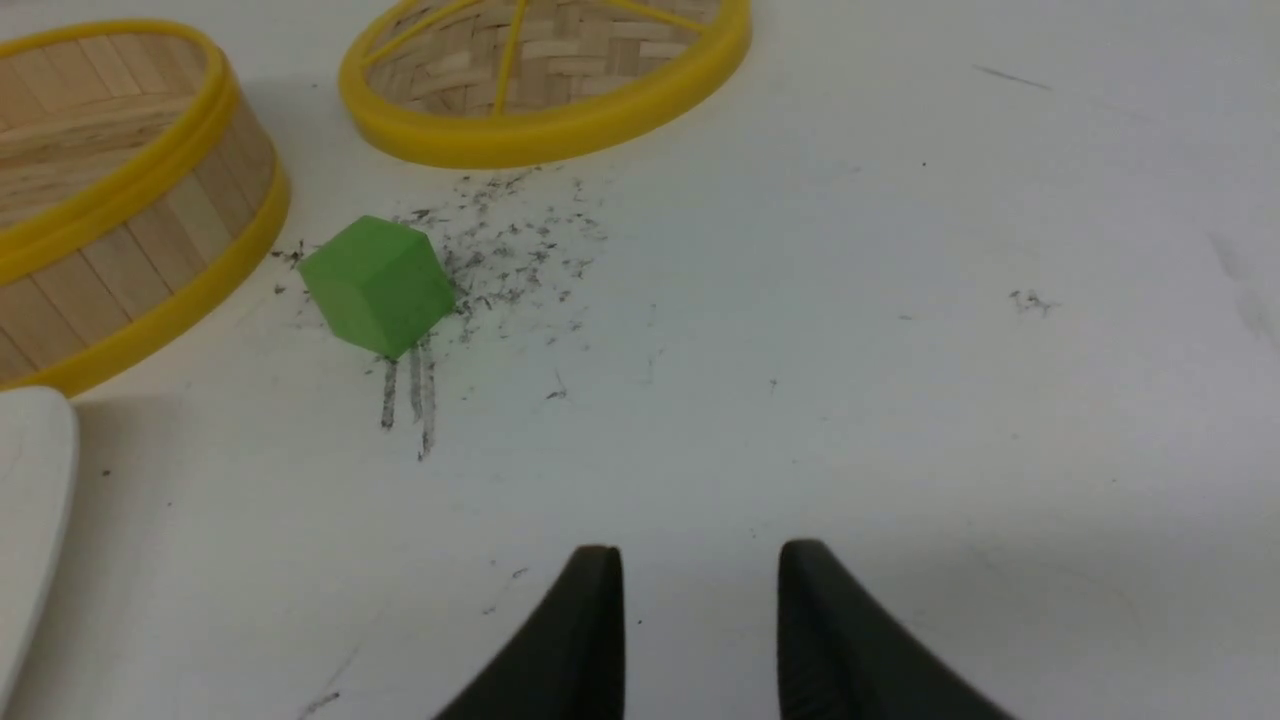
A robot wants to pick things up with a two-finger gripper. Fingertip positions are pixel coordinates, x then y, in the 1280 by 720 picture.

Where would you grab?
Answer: [[322, 371], [446, 248]]

